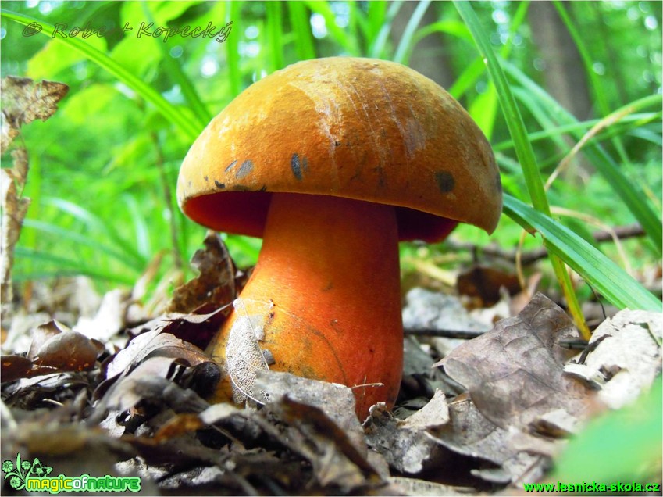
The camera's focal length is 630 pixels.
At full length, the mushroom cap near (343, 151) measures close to 0.085m.
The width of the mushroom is 0.106m.
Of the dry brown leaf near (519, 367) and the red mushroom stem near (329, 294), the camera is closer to the dry brown leaf.
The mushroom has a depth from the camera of 0.198m.
